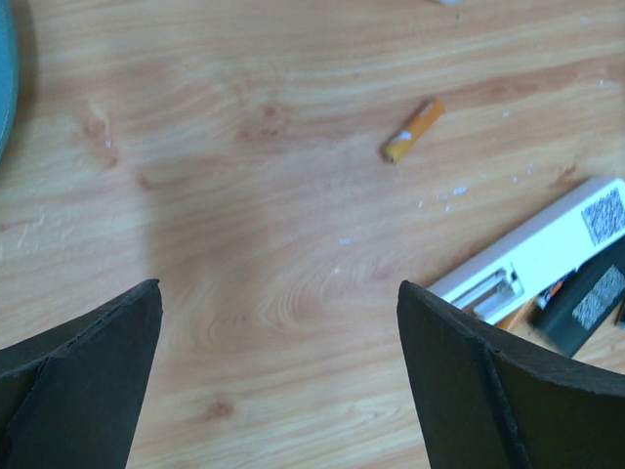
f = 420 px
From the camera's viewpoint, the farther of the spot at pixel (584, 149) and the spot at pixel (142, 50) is the spot at pixel (584, 149).
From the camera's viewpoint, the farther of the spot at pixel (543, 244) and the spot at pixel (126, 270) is the spot at pixel (543, 244).
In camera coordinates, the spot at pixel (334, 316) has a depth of 25.9cm.
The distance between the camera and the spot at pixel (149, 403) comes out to 23.9cm.
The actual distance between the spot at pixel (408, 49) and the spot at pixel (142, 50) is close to 14.7cm.
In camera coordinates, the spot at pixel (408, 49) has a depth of 24.5cm.
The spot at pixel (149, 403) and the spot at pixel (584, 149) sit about 31.3cm from each other.
